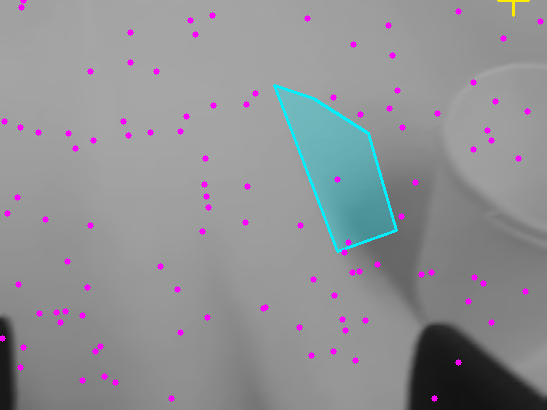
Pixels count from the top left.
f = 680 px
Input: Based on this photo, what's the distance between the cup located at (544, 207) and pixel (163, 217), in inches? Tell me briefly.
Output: About 5.7 inches apart.
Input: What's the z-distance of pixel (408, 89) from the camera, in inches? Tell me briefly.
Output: The depth is 13.7 inches.
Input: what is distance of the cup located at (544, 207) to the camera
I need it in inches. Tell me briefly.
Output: Its depth is about 9.8 inches.
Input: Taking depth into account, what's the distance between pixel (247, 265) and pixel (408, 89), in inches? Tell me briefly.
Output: roughly 5.4 inches
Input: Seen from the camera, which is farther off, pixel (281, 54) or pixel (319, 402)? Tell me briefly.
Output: Pixel (281, 54) is the more distant one.
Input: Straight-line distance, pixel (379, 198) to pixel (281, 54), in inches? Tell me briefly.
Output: I'd say 4.2 inches.
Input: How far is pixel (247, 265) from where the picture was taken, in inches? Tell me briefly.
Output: About 10.6 inches.
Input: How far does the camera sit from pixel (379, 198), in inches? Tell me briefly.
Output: It's 11.7 inches away.
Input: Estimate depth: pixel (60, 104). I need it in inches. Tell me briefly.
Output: 12.8 inches from the camera.
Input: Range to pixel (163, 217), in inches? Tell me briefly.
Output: Somewhere near 11.1 inches.
